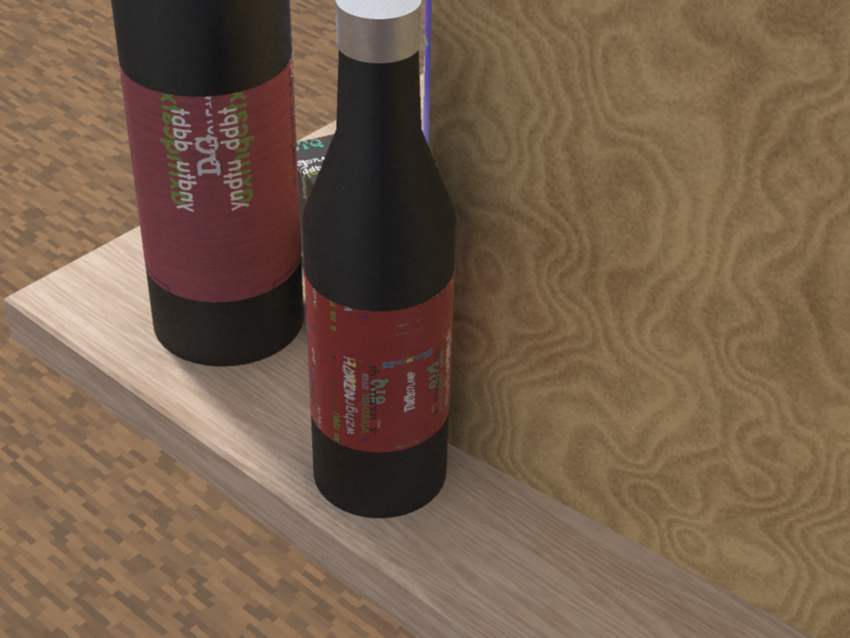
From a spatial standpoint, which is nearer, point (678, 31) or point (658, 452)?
point (678, 31)

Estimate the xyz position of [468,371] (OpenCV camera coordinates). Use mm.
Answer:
(19, 23, 634)

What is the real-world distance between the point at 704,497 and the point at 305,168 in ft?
0.858

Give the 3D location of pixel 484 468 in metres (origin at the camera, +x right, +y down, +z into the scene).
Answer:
(0.027, 0.067, 0.657)

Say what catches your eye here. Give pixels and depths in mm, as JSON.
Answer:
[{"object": "bottle", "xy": [379, 277], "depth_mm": 549}]

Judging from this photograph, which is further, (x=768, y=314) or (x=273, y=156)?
(x=273, y=156)

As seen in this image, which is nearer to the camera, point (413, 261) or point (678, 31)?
point (678, 31)

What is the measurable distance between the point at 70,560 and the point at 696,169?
1.206m

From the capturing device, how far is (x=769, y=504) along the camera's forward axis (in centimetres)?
56.4

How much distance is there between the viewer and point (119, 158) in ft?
7.158

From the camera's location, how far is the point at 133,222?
205.5 centimetres

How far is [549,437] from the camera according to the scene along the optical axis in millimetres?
623

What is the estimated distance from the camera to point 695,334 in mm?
543

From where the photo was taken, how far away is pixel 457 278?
0.608m

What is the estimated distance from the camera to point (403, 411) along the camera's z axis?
0.595 meters

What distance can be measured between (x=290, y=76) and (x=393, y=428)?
165mm

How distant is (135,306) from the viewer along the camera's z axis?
2.438 feet

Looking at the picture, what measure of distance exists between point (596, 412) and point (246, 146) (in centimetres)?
19.0
